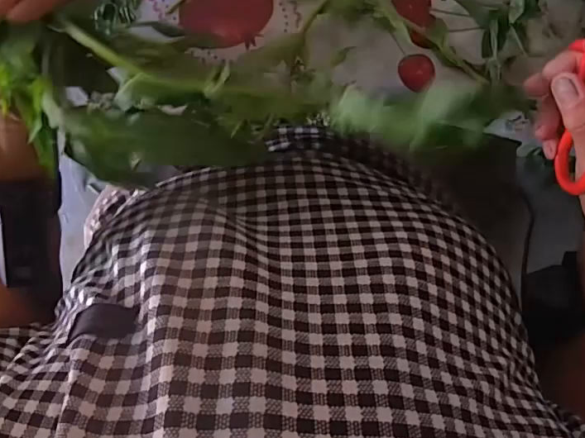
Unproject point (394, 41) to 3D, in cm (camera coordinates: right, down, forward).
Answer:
(6.9, -12.0, 32.3)

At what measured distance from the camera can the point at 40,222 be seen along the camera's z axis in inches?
10.93

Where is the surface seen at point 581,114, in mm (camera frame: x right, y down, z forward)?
(163, -62, 250)

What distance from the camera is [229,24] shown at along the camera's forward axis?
31.8cm

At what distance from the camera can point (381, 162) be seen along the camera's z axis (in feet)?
1.464

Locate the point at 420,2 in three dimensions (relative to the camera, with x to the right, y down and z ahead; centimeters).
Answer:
(9.0, -14.9, 32.0)

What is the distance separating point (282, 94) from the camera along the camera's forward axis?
29.8 cm

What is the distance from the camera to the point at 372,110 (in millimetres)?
268

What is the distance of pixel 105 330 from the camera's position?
23.0 centimetres

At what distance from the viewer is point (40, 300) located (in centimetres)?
30.2

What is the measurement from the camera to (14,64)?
22.4cm

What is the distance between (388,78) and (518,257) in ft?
0.858

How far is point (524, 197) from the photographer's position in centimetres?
55.7

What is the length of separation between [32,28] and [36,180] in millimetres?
92
